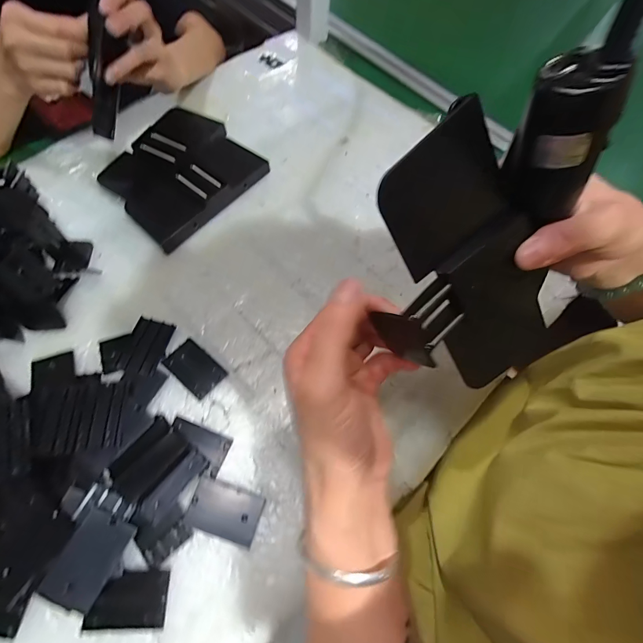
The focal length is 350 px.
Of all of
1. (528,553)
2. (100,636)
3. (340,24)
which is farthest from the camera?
(340,24)

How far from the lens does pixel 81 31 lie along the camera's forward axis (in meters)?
0.317

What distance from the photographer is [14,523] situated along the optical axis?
0.253 metres

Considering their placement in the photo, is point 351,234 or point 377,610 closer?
point 377,610

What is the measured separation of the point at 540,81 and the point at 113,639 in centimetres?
41.0

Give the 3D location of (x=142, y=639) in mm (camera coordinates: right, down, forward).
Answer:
(-124, 220, 243)

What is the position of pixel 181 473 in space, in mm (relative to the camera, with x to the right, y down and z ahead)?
(-114, 123, 285)

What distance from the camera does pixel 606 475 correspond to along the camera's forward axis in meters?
0.177

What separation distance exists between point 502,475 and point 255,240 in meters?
0.318

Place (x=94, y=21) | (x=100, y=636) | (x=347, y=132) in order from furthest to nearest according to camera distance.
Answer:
(x=347, y=132) → (x=94, y=21) → (x=100, y=636)

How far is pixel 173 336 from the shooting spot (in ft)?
1.107

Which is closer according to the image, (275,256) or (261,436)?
(261,436)

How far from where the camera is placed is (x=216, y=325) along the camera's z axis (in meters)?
0.349

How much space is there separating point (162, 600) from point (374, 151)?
0.507m

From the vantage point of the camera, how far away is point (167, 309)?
353mm

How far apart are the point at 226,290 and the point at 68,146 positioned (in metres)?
0.303

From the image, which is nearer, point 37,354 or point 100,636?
point 100,636

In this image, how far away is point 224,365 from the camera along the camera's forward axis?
13.05 inches

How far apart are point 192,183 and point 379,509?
0.369 m

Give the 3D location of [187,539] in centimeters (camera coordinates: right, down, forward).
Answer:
(-10.2, 16.7, 26.9)

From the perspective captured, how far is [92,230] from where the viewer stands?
0.385 metres

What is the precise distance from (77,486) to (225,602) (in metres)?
0.140

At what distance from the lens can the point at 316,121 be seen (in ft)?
1.627
